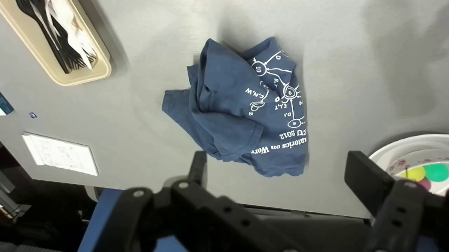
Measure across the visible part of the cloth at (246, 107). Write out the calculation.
Real size: about 29.5 cm
Edge pixels: (162, 109), (303, 106)
Apparent size = sqrt((303 - 162)^2 + (109 - 106)^2) = 141 px
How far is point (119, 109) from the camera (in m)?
0.618
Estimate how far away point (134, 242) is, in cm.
8.5
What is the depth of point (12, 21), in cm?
47.0
